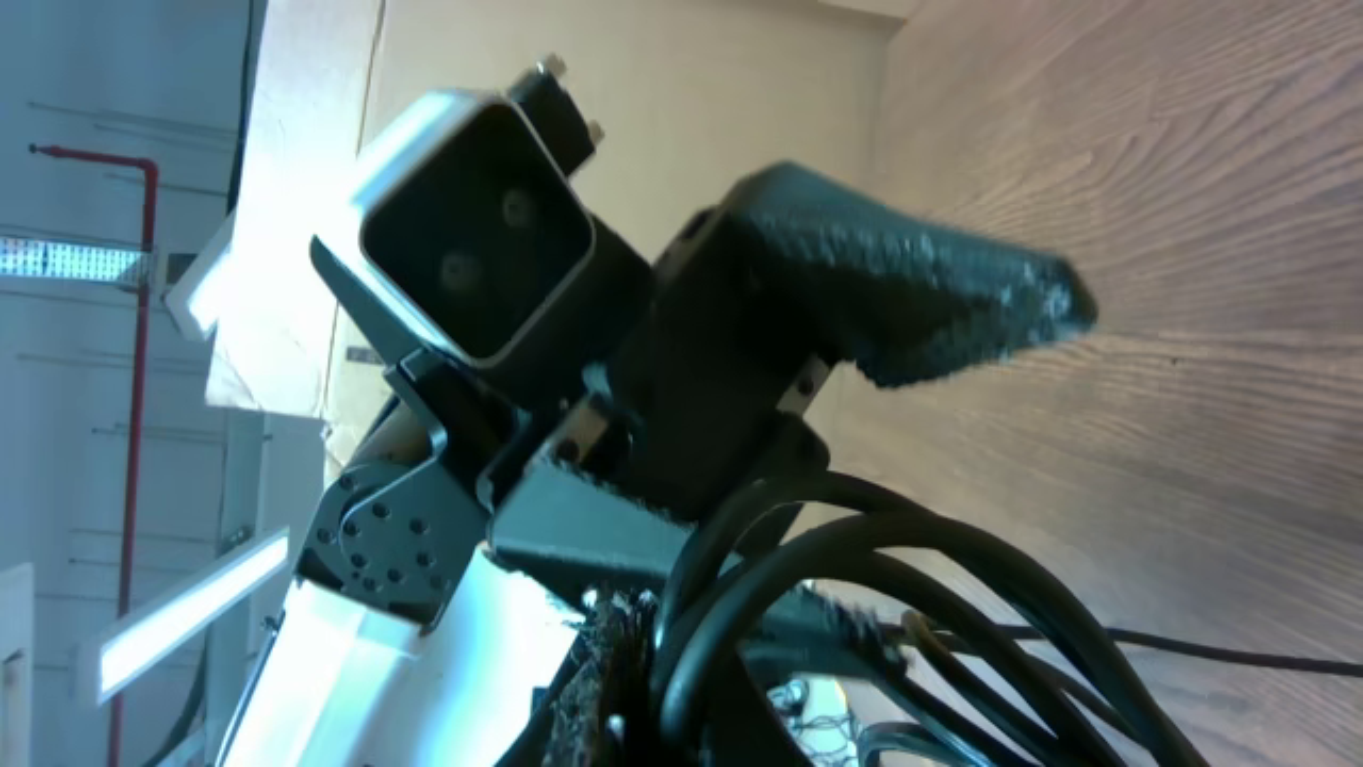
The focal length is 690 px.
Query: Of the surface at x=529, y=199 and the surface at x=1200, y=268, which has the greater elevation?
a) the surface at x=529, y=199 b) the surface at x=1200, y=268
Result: a)
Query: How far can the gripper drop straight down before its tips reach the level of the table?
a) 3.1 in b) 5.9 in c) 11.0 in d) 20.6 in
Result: c)
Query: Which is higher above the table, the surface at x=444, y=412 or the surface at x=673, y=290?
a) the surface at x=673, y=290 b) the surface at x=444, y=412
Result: b)
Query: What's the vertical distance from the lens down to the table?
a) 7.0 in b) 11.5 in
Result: b)
